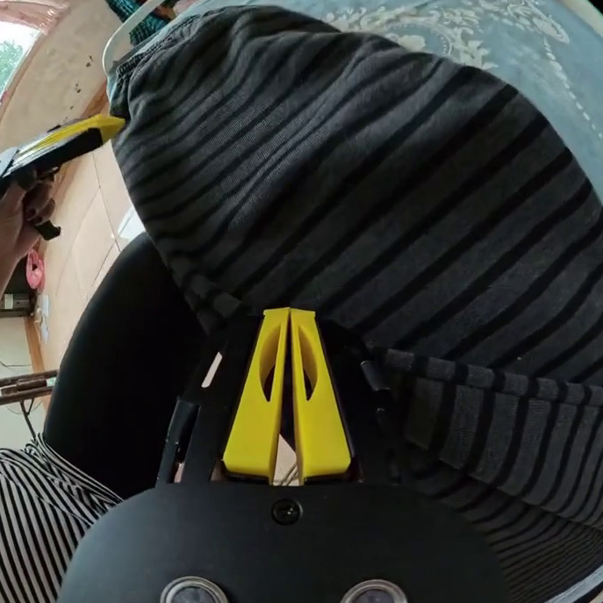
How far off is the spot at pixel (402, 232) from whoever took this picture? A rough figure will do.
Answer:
120 millimetres.
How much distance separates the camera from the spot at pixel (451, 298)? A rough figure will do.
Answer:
116 millimetres.
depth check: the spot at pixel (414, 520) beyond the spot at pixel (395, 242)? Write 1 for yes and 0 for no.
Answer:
0
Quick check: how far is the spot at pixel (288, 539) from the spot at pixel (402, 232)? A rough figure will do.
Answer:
130 millimetres.
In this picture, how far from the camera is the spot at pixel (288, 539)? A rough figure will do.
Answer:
36 millimetres.
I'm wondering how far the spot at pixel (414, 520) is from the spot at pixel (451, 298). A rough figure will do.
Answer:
105 millimetres.
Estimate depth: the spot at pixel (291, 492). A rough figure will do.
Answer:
45 millimetres.
